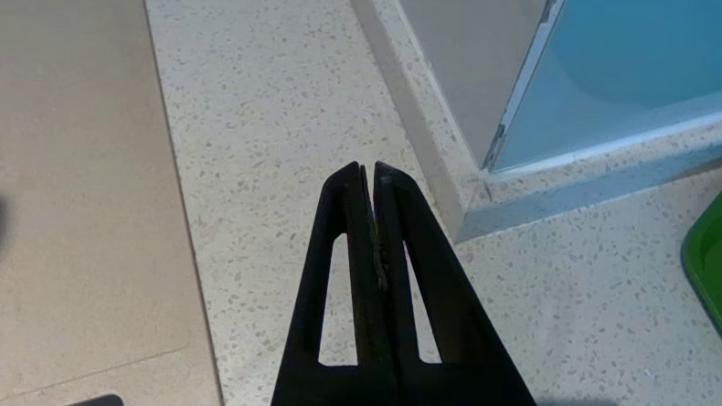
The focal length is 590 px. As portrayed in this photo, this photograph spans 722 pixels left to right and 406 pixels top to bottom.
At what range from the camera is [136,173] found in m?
0.364

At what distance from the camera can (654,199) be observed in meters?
0.364

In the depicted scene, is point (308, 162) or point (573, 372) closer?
point (573, 372)

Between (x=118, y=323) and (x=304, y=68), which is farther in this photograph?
(x=304, y=68)

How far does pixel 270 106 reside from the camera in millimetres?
389

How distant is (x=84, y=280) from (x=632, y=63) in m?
0.304

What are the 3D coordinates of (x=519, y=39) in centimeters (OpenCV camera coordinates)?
(6.2, -6.4, 23.8)

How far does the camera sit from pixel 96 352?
0.315 metres

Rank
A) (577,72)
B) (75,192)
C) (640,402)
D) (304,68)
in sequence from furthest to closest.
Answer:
(304,68)
(75,192)
(640,402)
(577,72)

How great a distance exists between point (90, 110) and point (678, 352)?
1.245 feet

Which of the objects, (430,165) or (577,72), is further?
(430,165)

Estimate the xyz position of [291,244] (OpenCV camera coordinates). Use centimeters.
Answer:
(-4.2, 2.4, 34.7)

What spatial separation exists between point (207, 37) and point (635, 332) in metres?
0.328

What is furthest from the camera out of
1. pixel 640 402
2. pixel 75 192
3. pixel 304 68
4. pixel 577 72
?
pixel 304 68

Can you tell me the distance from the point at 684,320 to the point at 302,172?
0.750 feet

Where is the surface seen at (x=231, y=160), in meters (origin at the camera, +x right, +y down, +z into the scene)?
(-0.083, -0.027, 0.371)

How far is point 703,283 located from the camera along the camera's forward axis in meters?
0.333

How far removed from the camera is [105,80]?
395mm

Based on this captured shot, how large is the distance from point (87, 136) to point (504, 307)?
27.9cm

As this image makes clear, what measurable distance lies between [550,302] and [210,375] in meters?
0.190

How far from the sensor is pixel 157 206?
0.355 meters

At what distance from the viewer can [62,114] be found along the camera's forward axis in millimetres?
382

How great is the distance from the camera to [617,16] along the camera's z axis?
0.227 meters
